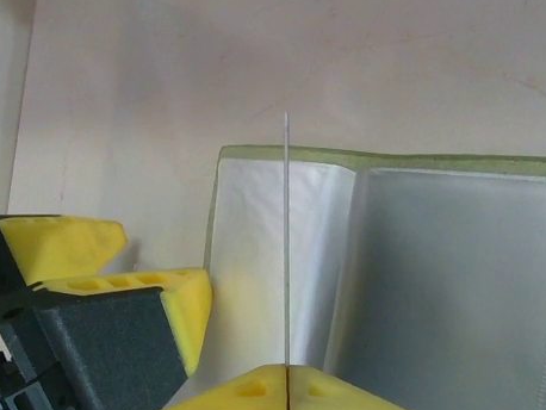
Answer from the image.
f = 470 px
Operator: What's the depth of the surface at x=147, y=169 in this frame? Use a full sentence.
Robot: Relative to the camera, the surface at x=147, y=169 sits at a depth of 27.8 cm.
Operator: What's the depth of the surface at x=527, y=216 in this frame? Use a full sentence.
Robot: Relative to the camera, the surface at x=527, y=216 sits at a depth of 11.3 cm.
Operator: What's the depth of the surface at x=11, y=118 in this frame? Use a full sentence.
Robot: Relative to the camera, the surface at x=11, y=118 sits at a depth of 58.3 cm.
Operator: What's the depth of the surface at x=122, y=311 in this frame? Use a full sentence.
Robot: Relative to the camera, the surface at x=122, y=311 sits at a depth of 14.5 cm.
Operator: What's the depth of the surface at x=261, y=79 in this frame? Use a full sentence.
Robot: Relative to the camera, the surface at x=261, y=79 sits at a depth of 20.4 cm.
Operator: What's the depth of the surface at x=187, y=228 in this frame? Use a full sentence.
Robot: Relative to the camera, the surface at x=187, y=228 sits at a depth of 23.5 cm.
Operator: What's the spatial distance between the surface at x=147, y=169 and the surface at x=187, y=228? Use a full sentence.
Robot: The direct distance between the surface at x=147, y=169 and the surface at x=187, y=228 works out to 6.2 cm.
